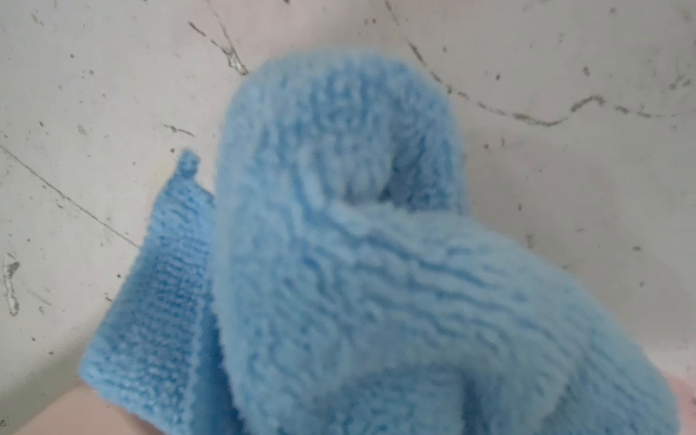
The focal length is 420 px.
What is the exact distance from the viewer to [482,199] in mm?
123

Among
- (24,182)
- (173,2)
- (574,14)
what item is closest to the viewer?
(574,14)

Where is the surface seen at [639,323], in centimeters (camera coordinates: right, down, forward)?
(8.6, 2.9, 11.5)

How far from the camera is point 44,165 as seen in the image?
0.520ft

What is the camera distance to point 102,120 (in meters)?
0.150

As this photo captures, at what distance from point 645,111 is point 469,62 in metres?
0.049

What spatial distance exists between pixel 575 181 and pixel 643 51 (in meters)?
0.034

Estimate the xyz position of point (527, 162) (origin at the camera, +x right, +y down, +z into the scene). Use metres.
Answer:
(0.052, -0.014, 0.118)

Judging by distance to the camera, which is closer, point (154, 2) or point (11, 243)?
point (154, 2)

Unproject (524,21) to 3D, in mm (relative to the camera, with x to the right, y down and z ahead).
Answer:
(48, -49, 115)

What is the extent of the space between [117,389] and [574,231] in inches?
4.72

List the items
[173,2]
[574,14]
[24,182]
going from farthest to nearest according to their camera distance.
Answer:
[24,182], [173,2], [574,14]

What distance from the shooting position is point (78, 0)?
147 mm

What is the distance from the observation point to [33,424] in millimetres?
137

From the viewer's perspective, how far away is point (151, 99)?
0.476ft

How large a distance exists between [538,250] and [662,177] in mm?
37

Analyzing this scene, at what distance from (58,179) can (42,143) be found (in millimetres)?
12

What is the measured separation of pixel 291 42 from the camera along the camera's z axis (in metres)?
0.131

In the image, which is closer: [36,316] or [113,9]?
[113,9]

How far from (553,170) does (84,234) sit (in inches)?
6.34

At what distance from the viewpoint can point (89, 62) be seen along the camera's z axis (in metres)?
0.149

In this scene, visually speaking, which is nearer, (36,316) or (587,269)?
(587,269)

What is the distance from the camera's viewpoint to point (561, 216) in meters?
0.117
